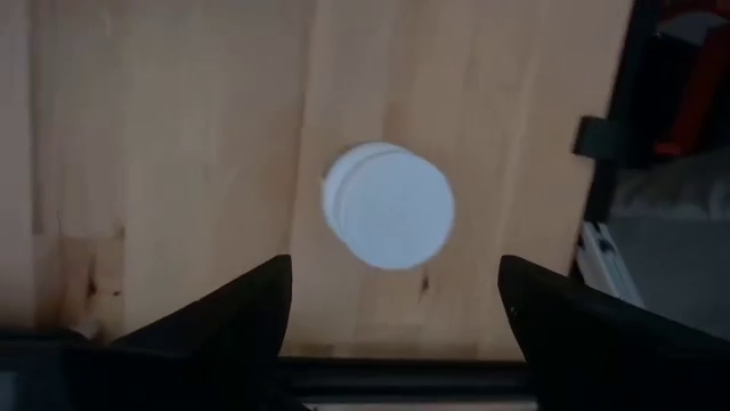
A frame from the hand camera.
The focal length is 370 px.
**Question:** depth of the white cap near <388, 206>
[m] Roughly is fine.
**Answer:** 0.13 meters

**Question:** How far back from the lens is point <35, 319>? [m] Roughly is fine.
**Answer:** 0.21 meters

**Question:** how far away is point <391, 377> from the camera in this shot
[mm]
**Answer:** 249 millimeters

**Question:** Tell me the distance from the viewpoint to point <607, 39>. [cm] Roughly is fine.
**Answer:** 24 centimeters

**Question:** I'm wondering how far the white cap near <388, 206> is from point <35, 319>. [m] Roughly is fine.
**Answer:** 0.22 meters

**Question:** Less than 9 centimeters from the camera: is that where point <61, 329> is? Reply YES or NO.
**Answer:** NO

